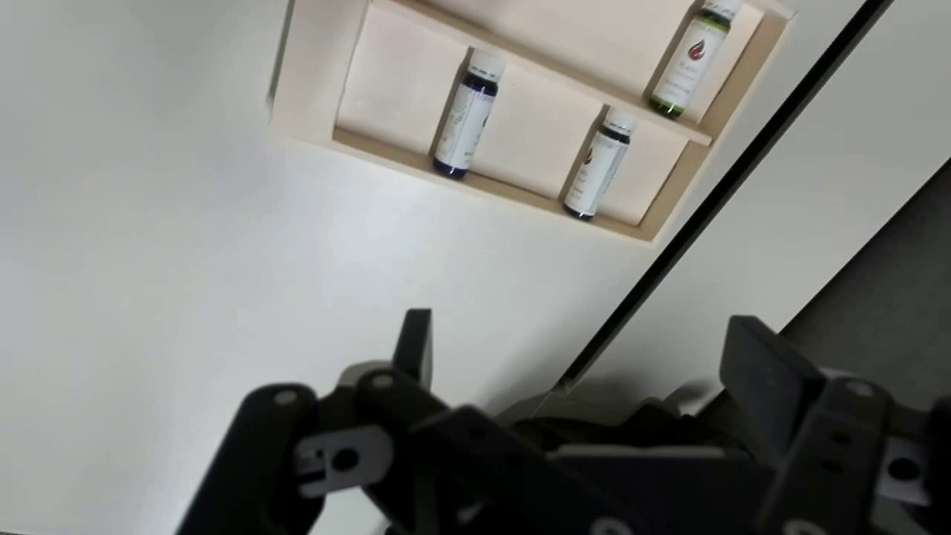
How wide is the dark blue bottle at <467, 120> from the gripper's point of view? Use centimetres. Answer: Looks like 2.4 centimetres.
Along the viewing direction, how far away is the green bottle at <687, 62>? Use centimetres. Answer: I'd say 34.7 centimetres.
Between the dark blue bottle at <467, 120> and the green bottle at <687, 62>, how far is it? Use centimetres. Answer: My estimate is 14.5 centimetres.
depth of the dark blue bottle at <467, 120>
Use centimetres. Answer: The camera is 34.1 centimetres from the dark blue bottle at <467, 120>.
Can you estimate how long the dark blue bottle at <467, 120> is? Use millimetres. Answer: That's around 78 millimetres.
